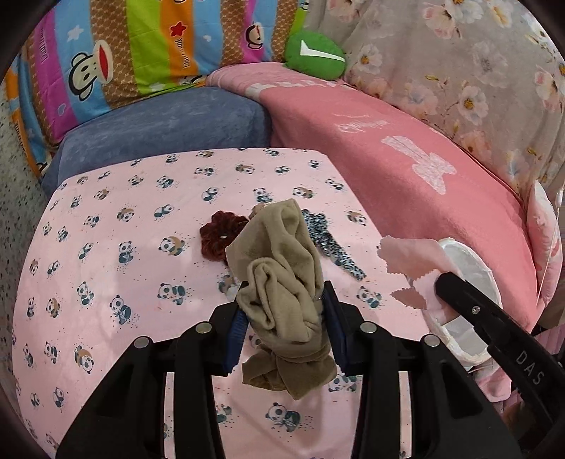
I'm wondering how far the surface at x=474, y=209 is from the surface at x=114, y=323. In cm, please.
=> 74.5 centimeters
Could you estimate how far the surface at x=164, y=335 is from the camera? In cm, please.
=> 18.8 centimeters
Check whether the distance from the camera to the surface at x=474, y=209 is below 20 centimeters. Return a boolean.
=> false
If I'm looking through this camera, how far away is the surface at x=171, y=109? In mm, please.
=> 573 millimeters
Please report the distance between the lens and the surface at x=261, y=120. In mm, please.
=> 678 millimeters
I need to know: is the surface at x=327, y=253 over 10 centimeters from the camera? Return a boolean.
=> true
